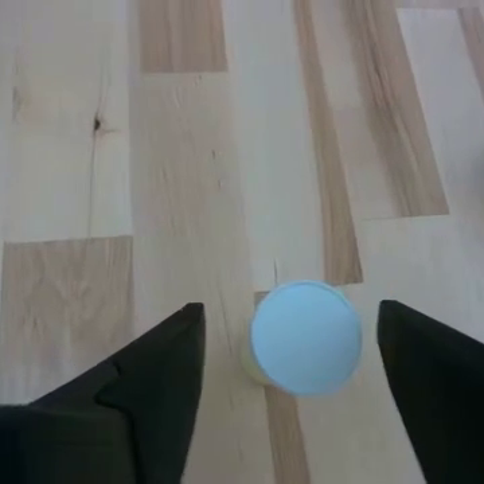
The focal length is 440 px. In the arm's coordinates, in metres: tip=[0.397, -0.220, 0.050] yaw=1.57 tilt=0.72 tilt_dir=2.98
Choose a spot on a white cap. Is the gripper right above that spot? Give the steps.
White cap: at (308, 340)
Where the gripper would land: (291, 323)
Error right in the picture ≈ 0.001 m
Error up in the picture ≈ -0.006 m
Picture right, in the arm's axes = (cos(yaw), sin(yaw)) = (cos(1.57), sin(1.57)) = (0.001, 1.000)
Picture up, in the arm's axes = (-sin(yaw), cos(yaw)) = (-1.000, 0.001)
Move = error right * picture right + error up * picture up = 0.001 * (0.001, 1.000) + (-0.006) * (-1.000, 0.001) = (0.006, 0.001) m
Goal = tip + move = (0.397, -0.220) + (0.006, 0.001) = (0.403, -0.219) m
Length of the move = sqrt(0.006^2 + 0.001^2) = 0.006 m
Lined up (within 0.02 m)? 0.006 < 0.02, so yes
